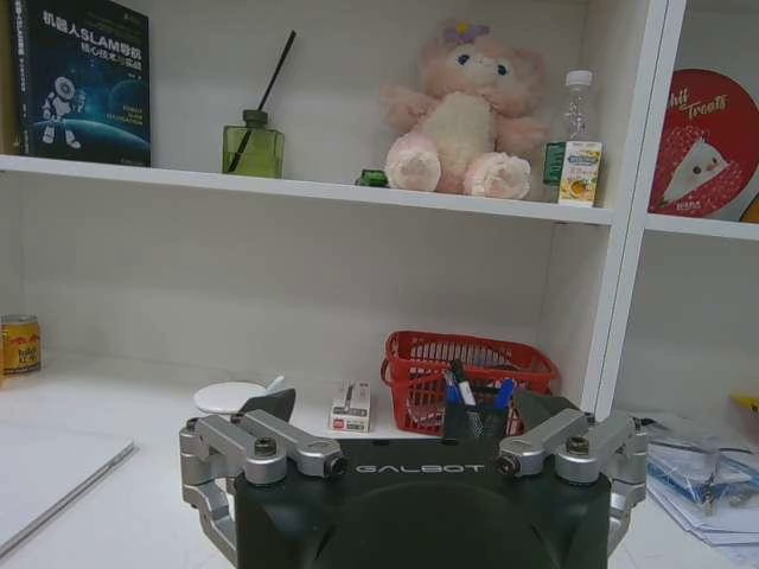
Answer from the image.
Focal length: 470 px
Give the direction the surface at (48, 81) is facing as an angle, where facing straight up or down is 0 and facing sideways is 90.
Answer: 86°
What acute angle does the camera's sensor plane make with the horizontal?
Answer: 81°
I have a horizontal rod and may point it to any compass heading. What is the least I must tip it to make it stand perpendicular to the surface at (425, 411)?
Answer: 6°
